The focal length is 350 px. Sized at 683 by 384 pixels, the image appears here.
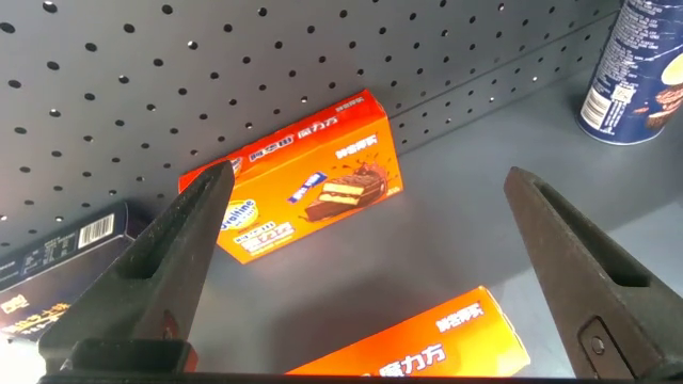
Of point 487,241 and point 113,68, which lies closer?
point 113,68

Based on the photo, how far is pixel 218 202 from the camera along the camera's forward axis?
11.2 centimetres

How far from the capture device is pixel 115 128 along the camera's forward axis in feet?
0.74

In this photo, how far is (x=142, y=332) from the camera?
0.07 m

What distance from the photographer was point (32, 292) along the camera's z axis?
0.866ft

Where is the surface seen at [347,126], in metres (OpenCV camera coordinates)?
(0.005, -0.055, 0.269)

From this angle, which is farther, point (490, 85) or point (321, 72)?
point (490, 85)

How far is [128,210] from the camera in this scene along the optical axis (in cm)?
27.5

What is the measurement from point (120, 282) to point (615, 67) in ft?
1.13

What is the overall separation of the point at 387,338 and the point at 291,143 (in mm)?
160

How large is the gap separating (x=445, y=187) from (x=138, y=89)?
262 millimetres

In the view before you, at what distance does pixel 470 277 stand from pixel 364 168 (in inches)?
4.91

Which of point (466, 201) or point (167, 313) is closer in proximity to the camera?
point (167, 313)

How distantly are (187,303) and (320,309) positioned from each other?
0.22 meters

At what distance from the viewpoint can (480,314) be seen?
17.5 cm

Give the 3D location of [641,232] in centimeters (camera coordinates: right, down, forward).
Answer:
(23.4, 2.6, 26.8)

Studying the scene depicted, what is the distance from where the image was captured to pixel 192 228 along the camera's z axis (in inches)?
3.61

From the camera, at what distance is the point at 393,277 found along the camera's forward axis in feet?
0.98

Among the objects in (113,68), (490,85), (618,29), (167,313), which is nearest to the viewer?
(167,313)

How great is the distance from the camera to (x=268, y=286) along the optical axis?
325mm

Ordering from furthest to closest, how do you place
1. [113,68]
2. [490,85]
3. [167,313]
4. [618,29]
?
[490,85]
[618,29]
[113,68]
[167,313]

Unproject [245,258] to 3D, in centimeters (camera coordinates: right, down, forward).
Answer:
(-9.2, 5.9, 33.9)

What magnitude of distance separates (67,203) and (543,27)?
41.4 cm
